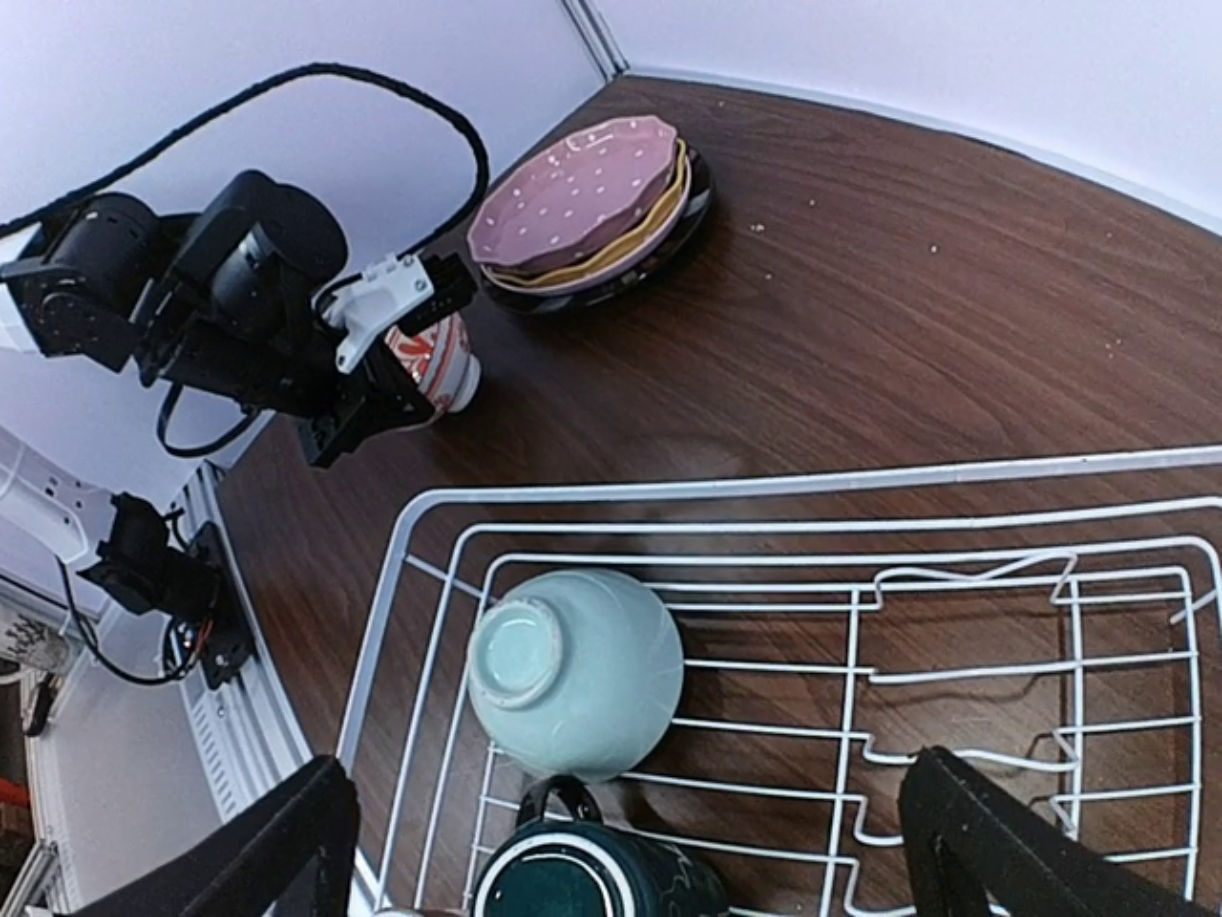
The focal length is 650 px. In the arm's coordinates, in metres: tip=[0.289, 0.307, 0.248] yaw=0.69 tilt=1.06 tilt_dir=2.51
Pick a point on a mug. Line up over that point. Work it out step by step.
Mug: pixel (583, 868)
Where the gripper would land: (826, 815)
Offset right in the image ≈ -0.075 m
Offset up in the image ≈ -0.017 m
Image right, in the arm's axes = (cos(yaw), sin(yaw)) = (cos(0.69), sin(0.69)) = (0.771, 0.637)
Image up, in the arm's axes = (-sin(yaw), cos(yaw)) = (-0.637, 0.771)
Move = offset right × image right + offset up × image up = -0.075 × (0.771, 0.637) + (-0.017) × (-0.637, 0.771) = (-0.047, -0.061) m
New position = tip + move = (0.289, 0.307) + (-0.047, -0.061) = (0.242, 0.246) m
Distance to move = √((-0.047)² + (-0.061)²) = 0.077 m
Lined up before moving (within 0.02 m)? 0.077 ≥ 0.02, so no
